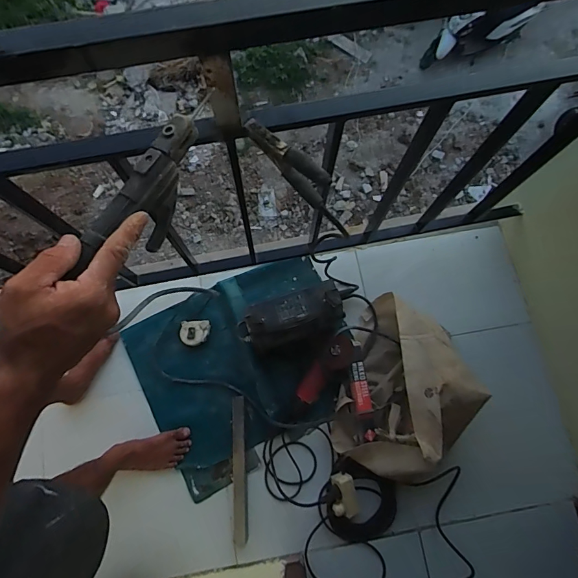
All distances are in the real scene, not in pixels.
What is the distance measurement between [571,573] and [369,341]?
77.0 cm

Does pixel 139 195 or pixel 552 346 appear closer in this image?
pixel 139 195

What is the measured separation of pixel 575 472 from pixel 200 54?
1.356 m

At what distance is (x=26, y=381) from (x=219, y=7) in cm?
37.7

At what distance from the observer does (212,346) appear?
1.190m

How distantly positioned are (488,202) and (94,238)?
1051 millimetres

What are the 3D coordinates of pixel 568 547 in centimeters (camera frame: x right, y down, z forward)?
(74.4, 68.7, 106.7)

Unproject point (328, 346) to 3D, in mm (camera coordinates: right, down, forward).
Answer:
(111, 160, 1120)

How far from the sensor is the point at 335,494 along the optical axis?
3.487 feet

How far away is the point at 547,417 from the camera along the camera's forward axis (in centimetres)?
120.3

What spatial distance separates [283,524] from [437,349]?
0.615 m

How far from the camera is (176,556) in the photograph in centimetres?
106.2

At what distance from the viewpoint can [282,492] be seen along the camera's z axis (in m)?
1.091

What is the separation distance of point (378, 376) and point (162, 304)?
2.222ft

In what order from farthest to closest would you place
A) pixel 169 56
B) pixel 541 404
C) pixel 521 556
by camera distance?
pixel 541 404 > pixel 521 556 > pixel 169 56

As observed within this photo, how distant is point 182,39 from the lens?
0.393 m

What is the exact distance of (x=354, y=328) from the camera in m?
1.183

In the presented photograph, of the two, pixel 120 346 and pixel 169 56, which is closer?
pixel 169 56

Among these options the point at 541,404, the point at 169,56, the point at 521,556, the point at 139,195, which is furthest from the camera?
the point at 541,404

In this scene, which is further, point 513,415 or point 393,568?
point 513,415

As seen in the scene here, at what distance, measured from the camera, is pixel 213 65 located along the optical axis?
1.408ft

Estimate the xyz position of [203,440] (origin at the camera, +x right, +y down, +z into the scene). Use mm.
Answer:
(-241, 429, 1136)

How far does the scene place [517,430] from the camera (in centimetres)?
121.2
